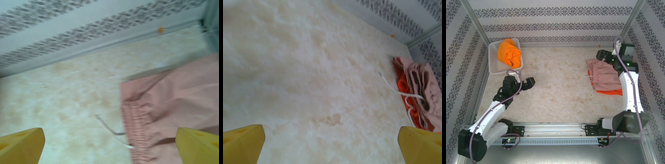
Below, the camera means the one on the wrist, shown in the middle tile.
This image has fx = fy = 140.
Question: Could you estimate how much farther pixel (290, 47) is from the camera than pixel (318, 134)?
A) 1.5 cm
B) 4.3 cm
C) 2.5 cm
Answer: B

Question: In this image, which is closer: pixel (257, 13) or pixel (395, 108)?
A) pixel (395, 108)
B) pixel (257, 13)
Answer: B

Question: What is the true 3D distance from the pink shorts at (424, 85) to pixel (257, 13)?
A) 146.5 cm
B) 54.7 cm
C) 89.5 cm
Answer: B

Question: how far is the red-orange shorts at (402, 89) from pixel (290, 47) in real life
A) 28.8 cm
B) 18.9 cm
C) 43.9 cm
D) 12.4 cm
Answer: C

Question: please estimate depth for the red-orange shorts at (402, 89)
A) 219.1 cm
B) 106.4 cm
C) 25.1 cm
D) 51.7 cm
Answer: D

Question: i need the depth for the pink shorts at (424, 85)
A) 97.1 cm
B) 201.5 cm
C) 46.8 cm
Answer: C

Question: Is pixel (297, 56) at a shallower depth than pixel (392, 141)?
A) Yes
B) No
Answer: A

Question: Please report the distance between the lens and pixel (428, 152).
A) 3.1 cm
B) 14.4 cm
C) 6.7 cm
Answer: C

